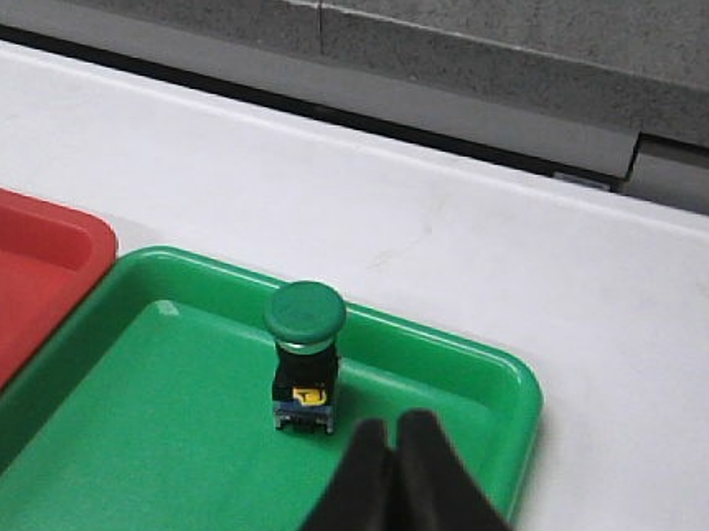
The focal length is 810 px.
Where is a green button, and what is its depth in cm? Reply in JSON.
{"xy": [305, 309], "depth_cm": 37.5}
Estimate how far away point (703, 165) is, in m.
0.542
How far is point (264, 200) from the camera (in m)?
0.550
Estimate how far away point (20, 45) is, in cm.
68.6
